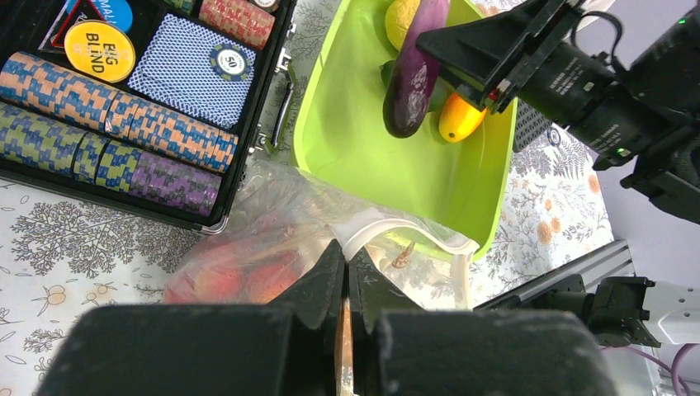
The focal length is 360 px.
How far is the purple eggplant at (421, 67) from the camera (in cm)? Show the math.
Physical size ≈ 4.0 cm
Endpoints: (396, 60), (438, 73)
Size in the image = sqrt((438 - 396)^2 + (73 - 60)^2) = 44 px
Depth = focal length * physical size / size in the image = 360 * 4.0 / 44 = 32.7 cm
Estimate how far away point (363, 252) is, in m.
0.126
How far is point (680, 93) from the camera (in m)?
0.243
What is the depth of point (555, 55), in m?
0.283
